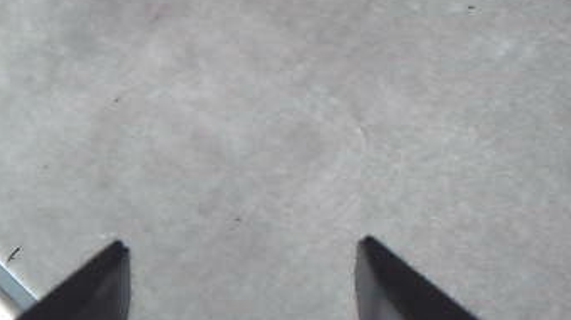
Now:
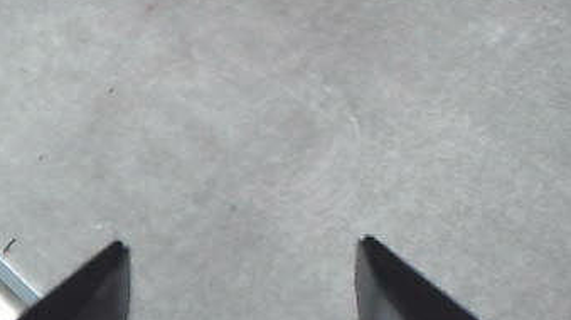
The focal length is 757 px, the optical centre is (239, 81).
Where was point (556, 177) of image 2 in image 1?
[561, 192]
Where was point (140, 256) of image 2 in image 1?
[145, 267]
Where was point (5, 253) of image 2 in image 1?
[10, 262]
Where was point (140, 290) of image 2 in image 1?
[144, 300]
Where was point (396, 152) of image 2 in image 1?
[401, 165]
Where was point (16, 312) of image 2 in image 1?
[15, 316]
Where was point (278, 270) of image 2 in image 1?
[282, 281]
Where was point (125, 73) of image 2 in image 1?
[131, 82]
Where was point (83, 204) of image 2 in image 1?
[87, 213]
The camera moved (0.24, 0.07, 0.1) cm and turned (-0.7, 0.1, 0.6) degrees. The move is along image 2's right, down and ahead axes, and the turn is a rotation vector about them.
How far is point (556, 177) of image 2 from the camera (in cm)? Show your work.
Same point in image 1: (561, 192)
Lens distortion: small
With the camera's turn undone = (561, 192) rotated by (0.7, -0.1, -0.6) degrees = (560, 179)
Parallax in x = 560 - 556 = 4 px, too small to triangulate
Depth by eye ≈ 30.1 cm
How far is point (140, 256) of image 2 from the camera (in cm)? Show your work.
Same point in image 1: (145, 267)
Lens distortion: small
With the camera's turn undone = (145, 267) rotated by (0.7, -0.1, -0.6) degrees = (146, 258)
Parallax in x = 146 - 140 = 6 px, too small to triangulate
Depth by eye ≈ 34.8 cm
